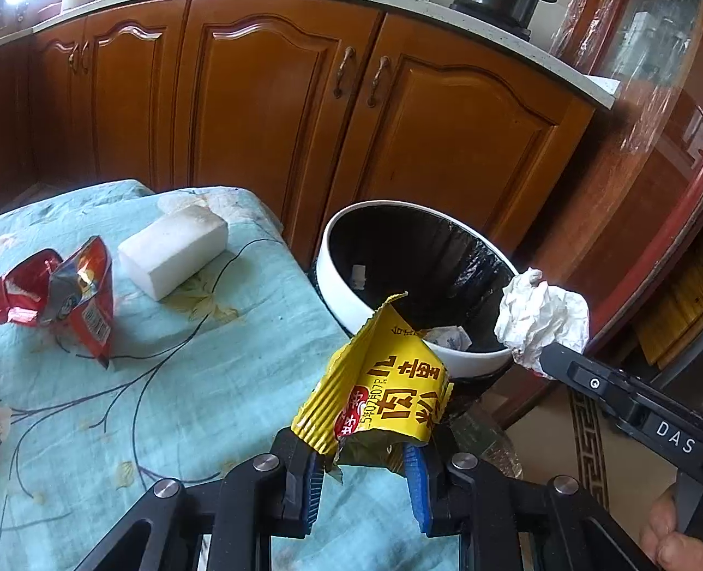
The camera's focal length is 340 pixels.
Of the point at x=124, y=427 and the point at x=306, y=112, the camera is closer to the point at x=124, y=427.
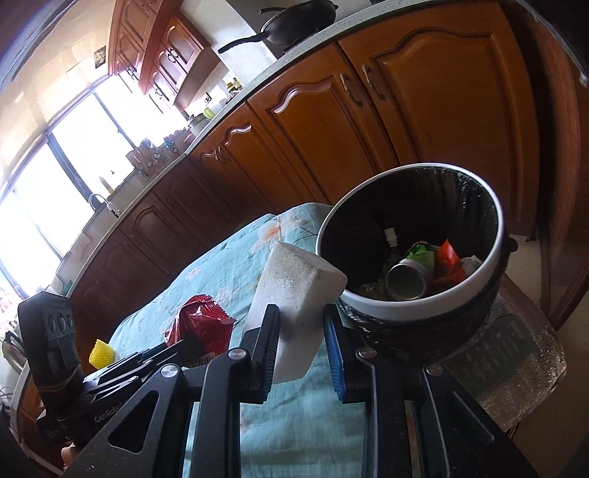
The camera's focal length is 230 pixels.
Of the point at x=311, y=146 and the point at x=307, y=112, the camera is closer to the point at x=307, y=112.
